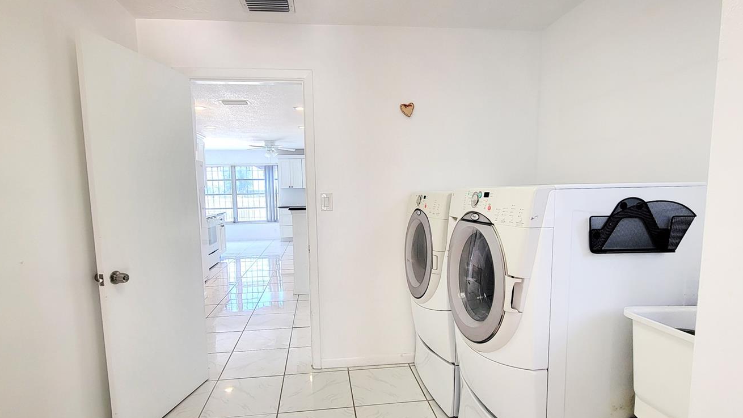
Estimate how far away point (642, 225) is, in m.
1.143
